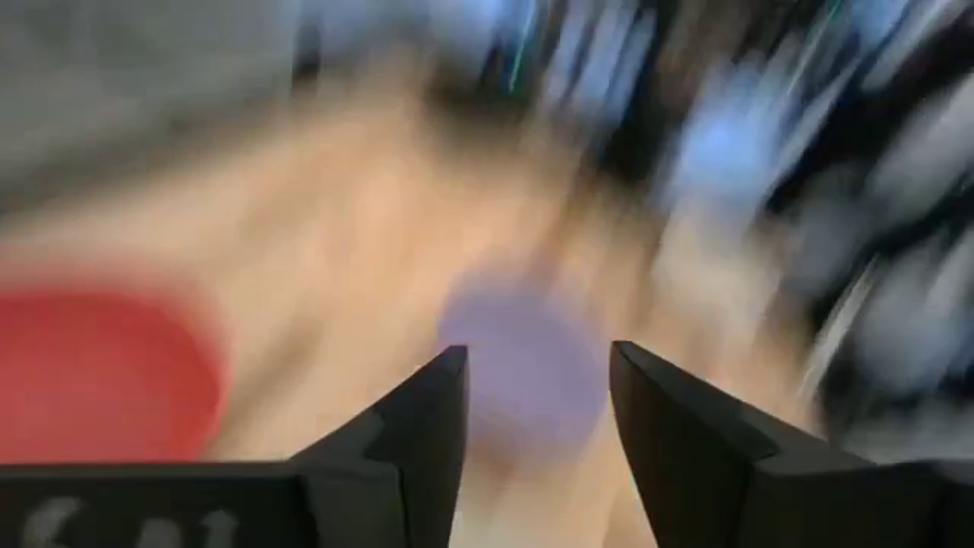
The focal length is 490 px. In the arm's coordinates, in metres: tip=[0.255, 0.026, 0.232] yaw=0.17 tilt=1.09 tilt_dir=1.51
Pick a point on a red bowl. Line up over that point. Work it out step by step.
Red bowl: pixel (99, 373)
Going straight down, the gripper lands: below the image
Error right in the image ≈ -0.156 m
Error up in the image ≈ 0.084 m
Image right, in the arm's axes = (cos(yaw), sin(yaw)) = (cos(0.17), sin(0.17)) = (0.986, 0.169)
Image up, in the arm's axes = (-sin(yaw), cos(yaw)) = (-0.169, 0.986)
Move = error right × image right + error up × image up = -0.156 × (0.986, 0.169) + 0.084 × (-0.169, 0.986) = (-0.168, 0.056) m
Target = tip + move = (0.255, 0.026) + (-0.168, 0.056) = (0.087, 0.082) m
Distance to move = √((-0.168)² + 0.056²) = 0.177 m
Lined up before moving (within 0.02 m)? 0.177 ≥ 0.02, so no
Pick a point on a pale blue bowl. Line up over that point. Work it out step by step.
Pale blue bowl: pixel (524, 366)
Going straight down, the gripper lands: below the image
Error right in the image ≈ 0.098 m
Error up in the image ≈ 0.124 m
Image right, in the arm's axes = (cos(yaw), sin(yaw)) = (cos(0.17), sin(0.17)) = (0.986, 0.169)
Image up, in the arm's axes = (-sin(yaw), cos(yaw)) = (-0.169, 0.986)
Move = error right × image right + error up × image up = 0.098 × (0.986, 0.169) + 0.124 × (-0.169, 0.986) = (0.076, 0.139) m
Target = tip + move = (0.255, 0.026) + (0.076, 0.139) = (0.331, 0.165) m
Distance to move = √(0.076² + 0.139²) = 0.158 m
Lined up before moving (within 0.02 m)? 0.158 ≥ 0.02, so no
